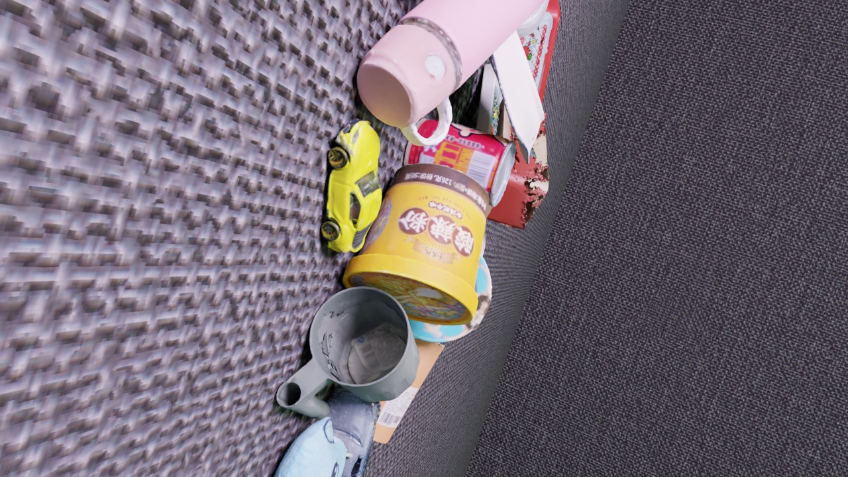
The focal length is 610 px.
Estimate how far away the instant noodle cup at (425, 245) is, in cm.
54.5
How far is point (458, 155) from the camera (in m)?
0.56
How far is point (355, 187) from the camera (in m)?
0.44
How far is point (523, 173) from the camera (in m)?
0.75
